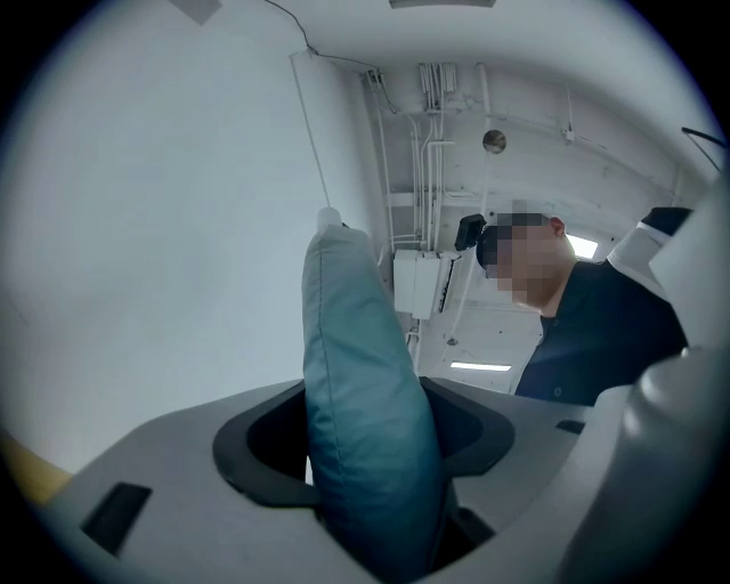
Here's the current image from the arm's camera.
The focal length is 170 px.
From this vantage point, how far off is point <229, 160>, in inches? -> approximately 14.3in
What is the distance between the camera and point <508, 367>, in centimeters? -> approximately 294.8cm
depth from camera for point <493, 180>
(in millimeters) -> approximately 1383mm
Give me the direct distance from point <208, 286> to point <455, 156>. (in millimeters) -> approximately 2165mm
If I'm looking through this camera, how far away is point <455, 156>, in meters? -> approximately 1.361m
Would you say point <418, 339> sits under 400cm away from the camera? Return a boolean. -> true
